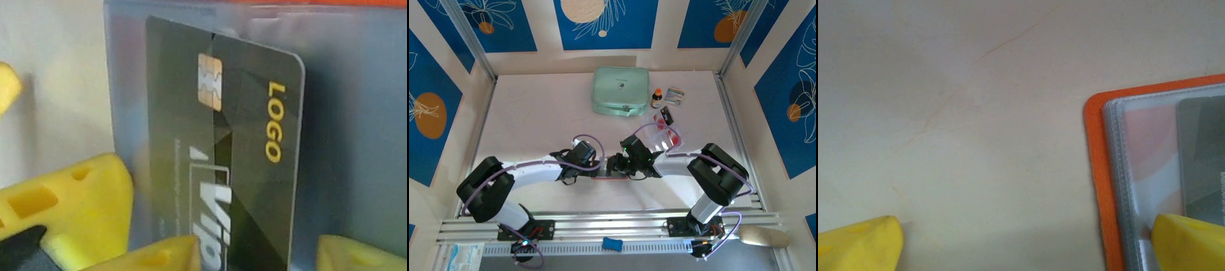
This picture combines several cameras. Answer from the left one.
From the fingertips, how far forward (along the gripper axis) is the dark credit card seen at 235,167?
Counting only the direction the gripper points, the dark credit card seen at 235,167 is ahead of the jaw tips by 1.3 cm.
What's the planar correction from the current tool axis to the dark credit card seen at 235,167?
Aiming the tool tip at the dark credit card seen at 235,167 without moving forward requires 0.6 cm left and 1.3 cm up.
